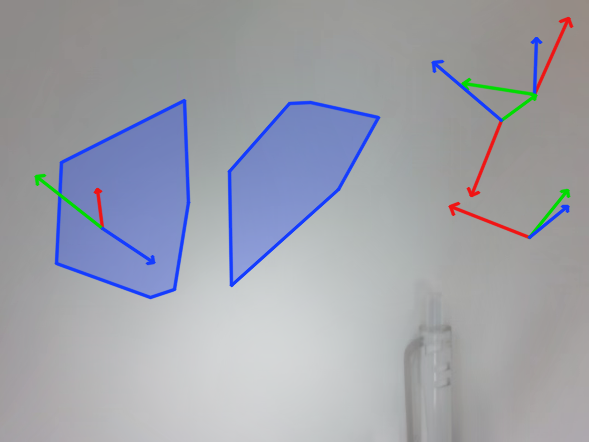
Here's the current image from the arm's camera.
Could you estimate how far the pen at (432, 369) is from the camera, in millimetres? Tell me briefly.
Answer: 187 millimeters, roughly.
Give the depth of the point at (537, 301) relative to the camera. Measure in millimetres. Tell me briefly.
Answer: Depth: 193 millimeters.
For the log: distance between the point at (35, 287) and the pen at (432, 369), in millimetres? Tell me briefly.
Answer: Approximately 143 millimeters.
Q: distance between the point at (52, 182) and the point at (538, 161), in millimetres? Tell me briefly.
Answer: Close to 175 millimeters.
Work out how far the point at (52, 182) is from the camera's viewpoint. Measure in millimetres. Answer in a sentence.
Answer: It's about 207 millimeters away.
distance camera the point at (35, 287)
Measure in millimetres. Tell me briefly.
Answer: About 204 millimeters from the camera.
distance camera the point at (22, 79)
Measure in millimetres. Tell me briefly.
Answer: 211 millimeters.
